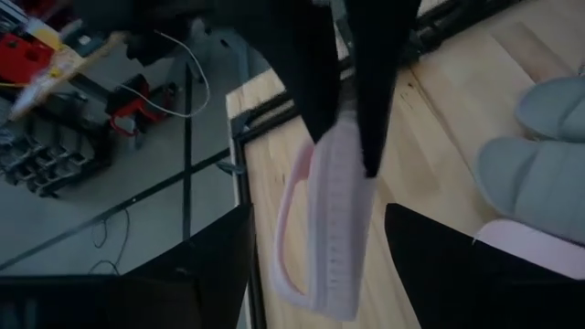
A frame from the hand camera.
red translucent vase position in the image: not visible
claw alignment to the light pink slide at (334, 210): 0.5 cm right / 0.3 cm up
